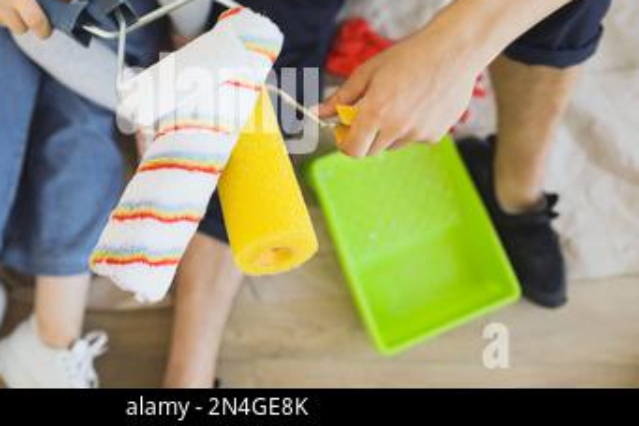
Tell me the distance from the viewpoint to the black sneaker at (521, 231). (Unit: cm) around 158.2 centimetres
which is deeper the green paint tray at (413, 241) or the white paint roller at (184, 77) the green paint tray
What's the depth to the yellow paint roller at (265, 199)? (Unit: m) around 1.040 metres
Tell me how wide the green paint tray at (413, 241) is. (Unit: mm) around 208 millimetres
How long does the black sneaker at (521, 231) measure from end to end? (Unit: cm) around 24.9 centimetres
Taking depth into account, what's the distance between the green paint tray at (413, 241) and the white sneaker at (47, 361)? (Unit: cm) around 50.6 centimetres
